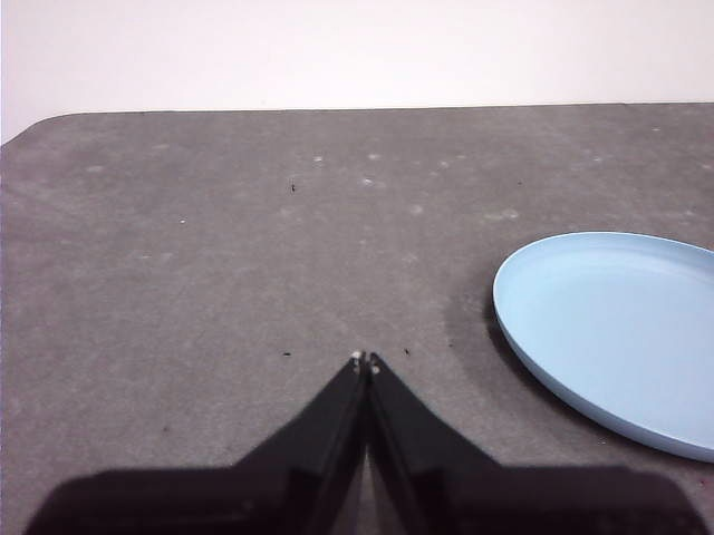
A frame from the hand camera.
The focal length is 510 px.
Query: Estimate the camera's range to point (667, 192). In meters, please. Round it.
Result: approximately 0.51 m
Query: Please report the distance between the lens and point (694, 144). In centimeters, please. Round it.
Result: approximately 62 cm
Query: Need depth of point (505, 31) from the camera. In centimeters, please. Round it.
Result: approximately 71 cm
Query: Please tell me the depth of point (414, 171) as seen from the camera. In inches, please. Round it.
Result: approximately 21 in
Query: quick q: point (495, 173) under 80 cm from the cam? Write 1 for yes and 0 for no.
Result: 1
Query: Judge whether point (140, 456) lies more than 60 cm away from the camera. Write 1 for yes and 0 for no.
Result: 0
